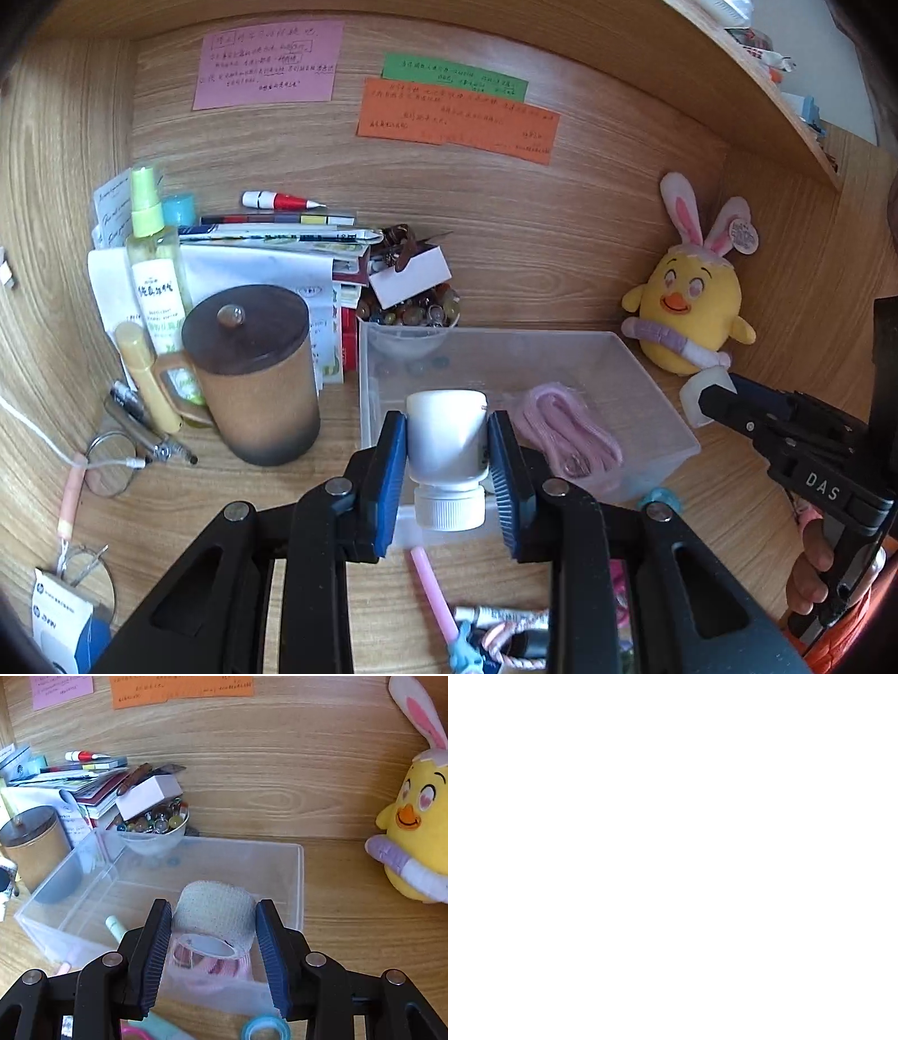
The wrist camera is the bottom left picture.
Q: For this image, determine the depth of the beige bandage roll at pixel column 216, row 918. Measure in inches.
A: 4.4
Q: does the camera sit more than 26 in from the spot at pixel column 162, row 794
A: No
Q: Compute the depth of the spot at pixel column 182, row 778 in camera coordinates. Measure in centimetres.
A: 39.2
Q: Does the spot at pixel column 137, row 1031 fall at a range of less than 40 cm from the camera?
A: Yes
